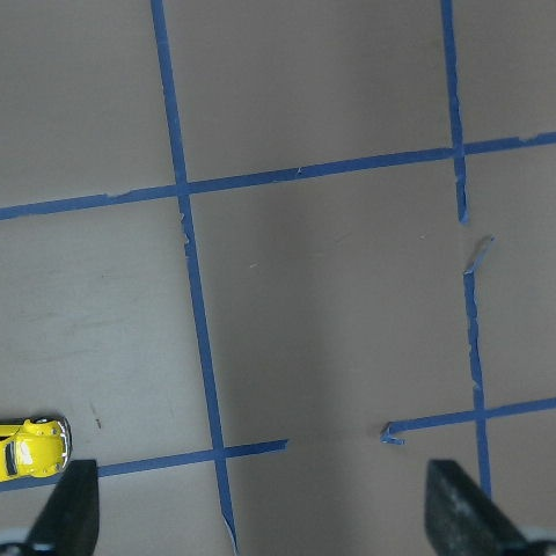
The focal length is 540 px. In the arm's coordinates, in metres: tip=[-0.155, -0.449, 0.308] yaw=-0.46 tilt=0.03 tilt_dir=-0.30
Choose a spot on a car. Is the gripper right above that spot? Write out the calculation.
Car: pixel (2, 453)
Where the gripper would land: (220, 309)
Offset right in the picture ≈ -0.184 m
Offset up in the picture ≈ -0.115 m
Picture right, in the arm's axes = (cos(yaw), sin(yaw)) = (cos(-0.46), sin(-0.46)) = (0.896, -0.444)
Picture up, in the arm's axes = (-sin(yaw), cos(yaw)) = (0.444, 0.896)
Move = offset right × picture right + offset up × picture up = -0.184 × (0.896, -0.444) + (-0.115) × (0.444, 0.896) = (-0.216, -0.021) m
New position = tip + move = (-0.155, -0.449) + (-0.216, -0.021) = (-0.371, -0.470) m
Length of the move = √((-0.216)² + (-0.021)²) = 0.217 m
Lined up (within 0.02 m)? 0.217 ≥ 0.02, so no
